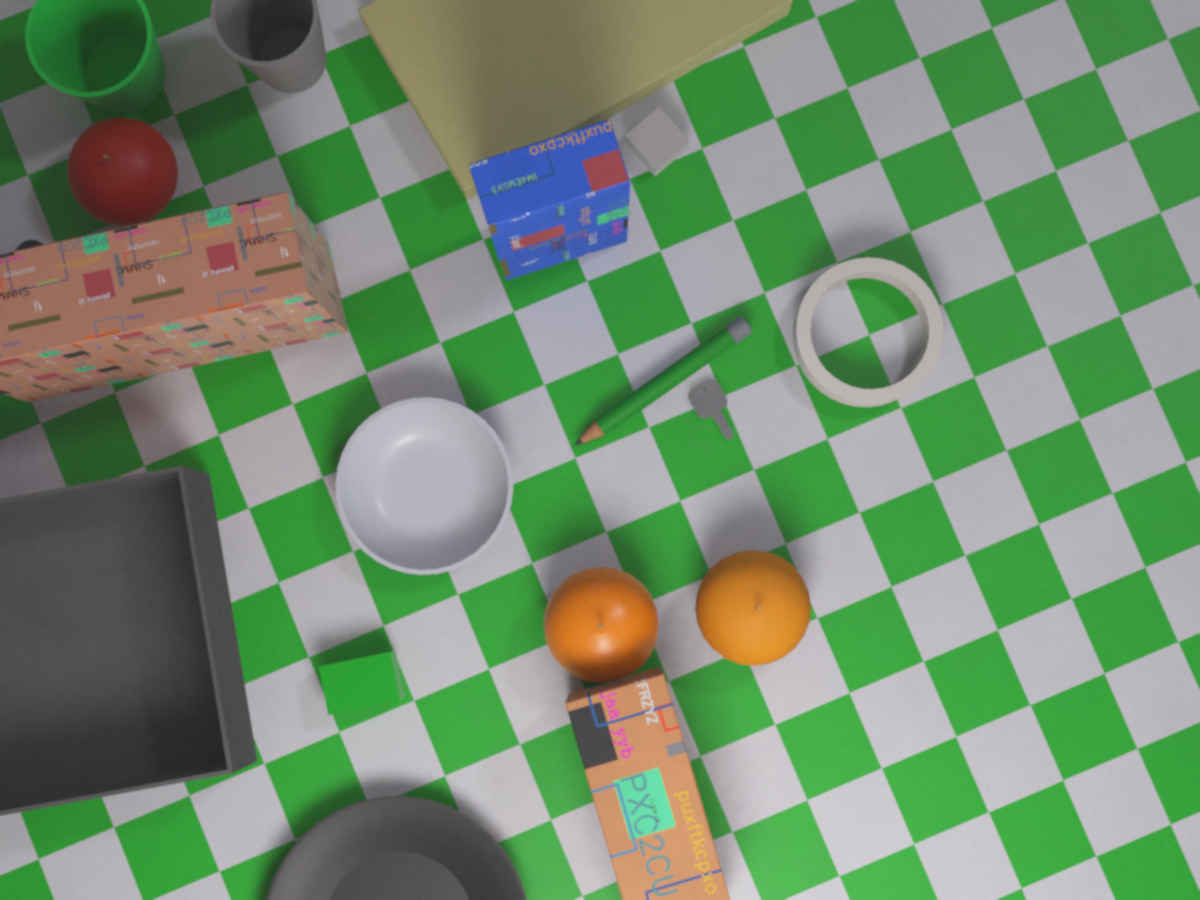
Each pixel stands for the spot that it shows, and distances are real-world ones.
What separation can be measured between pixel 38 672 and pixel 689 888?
0.441 metres

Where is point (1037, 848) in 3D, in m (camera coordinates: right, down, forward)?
(0.280, 0.255, 1.163)

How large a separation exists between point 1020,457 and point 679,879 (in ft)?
1.158

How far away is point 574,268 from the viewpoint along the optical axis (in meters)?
1.192

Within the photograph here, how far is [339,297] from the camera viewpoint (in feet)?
3.881

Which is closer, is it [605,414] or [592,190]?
[592,190]

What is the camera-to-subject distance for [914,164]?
1.196m

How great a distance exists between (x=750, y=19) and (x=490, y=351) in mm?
272

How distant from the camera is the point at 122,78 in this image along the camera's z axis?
1.199 metres

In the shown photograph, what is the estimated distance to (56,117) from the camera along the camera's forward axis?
1201 mm

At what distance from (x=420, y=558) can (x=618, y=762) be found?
0.625ft

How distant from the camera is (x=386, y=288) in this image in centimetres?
119.2

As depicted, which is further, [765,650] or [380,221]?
[380,221]

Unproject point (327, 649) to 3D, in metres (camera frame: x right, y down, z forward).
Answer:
(-0.176, 0.129, 1.174)

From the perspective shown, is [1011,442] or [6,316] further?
[1011,442]

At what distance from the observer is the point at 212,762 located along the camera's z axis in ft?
3.825

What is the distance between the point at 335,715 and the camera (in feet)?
3.842

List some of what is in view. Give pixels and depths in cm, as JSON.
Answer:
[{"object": "box", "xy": [555, 199], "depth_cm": 101.5}]
